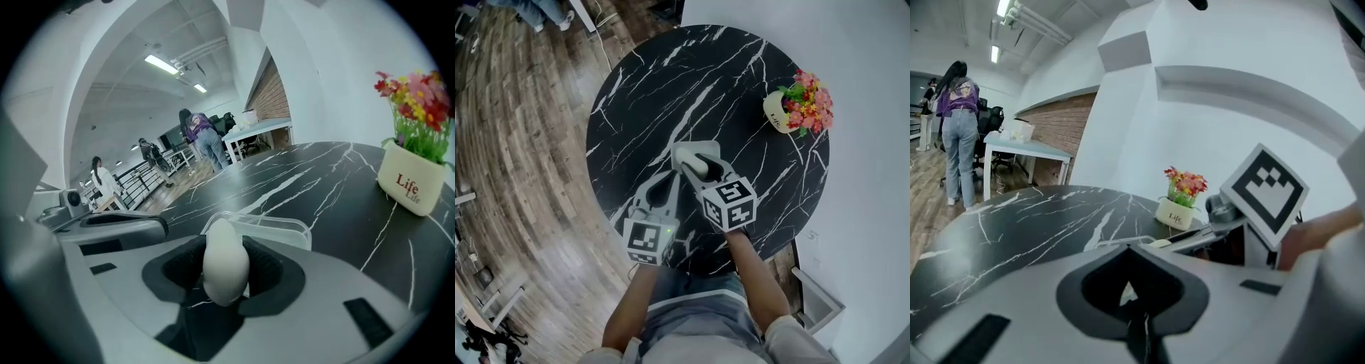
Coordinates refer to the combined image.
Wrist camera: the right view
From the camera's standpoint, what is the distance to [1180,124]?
69.9 centimetres

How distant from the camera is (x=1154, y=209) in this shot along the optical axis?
0.516 meters

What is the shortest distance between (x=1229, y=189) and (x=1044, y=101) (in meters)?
2.467

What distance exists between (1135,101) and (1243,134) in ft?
1.991

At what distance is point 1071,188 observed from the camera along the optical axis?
0.428 m

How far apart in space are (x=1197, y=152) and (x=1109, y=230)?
615 mm

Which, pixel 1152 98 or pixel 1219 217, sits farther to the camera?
pixel 1152 98

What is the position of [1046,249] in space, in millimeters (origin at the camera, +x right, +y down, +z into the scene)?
(-135, 102, 149)

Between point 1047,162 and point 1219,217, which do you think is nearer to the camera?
point 1219,217

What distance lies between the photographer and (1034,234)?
6.49 inches

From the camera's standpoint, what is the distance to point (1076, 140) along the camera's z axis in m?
1.204

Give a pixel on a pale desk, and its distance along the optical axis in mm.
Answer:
(1031, 148), 874 mm

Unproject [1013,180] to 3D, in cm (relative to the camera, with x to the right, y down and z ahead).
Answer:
(-205.9, -2.3, 155.9)

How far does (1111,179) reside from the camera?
68.7 cm

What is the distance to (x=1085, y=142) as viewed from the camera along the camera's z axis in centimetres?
81.7

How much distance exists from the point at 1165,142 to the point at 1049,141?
1650 mm

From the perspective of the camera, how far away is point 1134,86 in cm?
64.4

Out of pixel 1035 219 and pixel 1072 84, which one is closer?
pixel 1035 219
